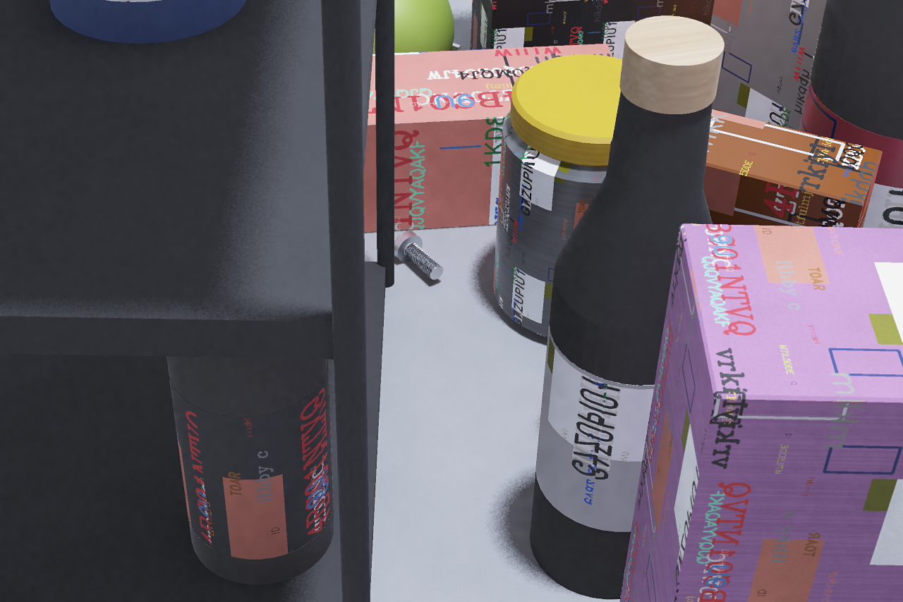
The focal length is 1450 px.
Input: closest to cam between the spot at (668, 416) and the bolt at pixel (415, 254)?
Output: the spot at (668, 416)
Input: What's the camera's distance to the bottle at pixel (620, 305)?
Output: approx. 47.5 cm
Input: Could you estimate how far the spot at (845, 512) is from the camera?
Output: approx. 37.1 cm
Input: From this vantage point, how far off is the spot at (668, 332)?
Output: approx. 41.4 cm
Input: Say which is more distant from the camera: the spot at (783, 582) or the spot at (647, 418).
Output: the spot at (647, 418)
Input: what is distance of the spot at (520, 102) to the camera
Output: approx. 62.5 cm
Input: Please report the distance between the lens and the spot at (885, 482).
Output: approx. 36.4 cm
